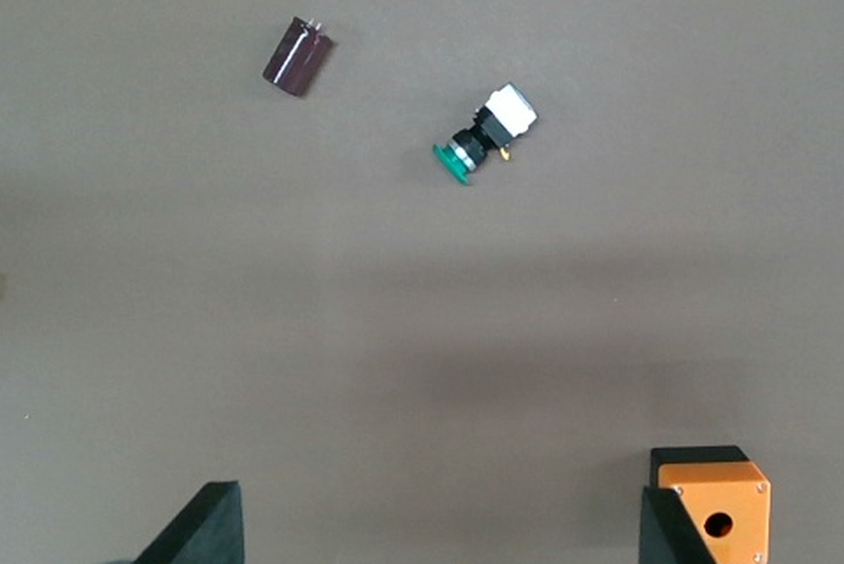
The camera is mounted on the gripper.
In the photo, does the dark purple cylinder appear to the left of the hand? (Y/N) Y
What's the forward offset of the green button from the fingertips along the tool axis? About 361 mm
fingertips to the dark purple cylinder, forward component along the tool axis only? About 358 mm
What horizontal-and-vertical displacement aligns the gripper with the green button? Right by 9 mm, up by 108 mm
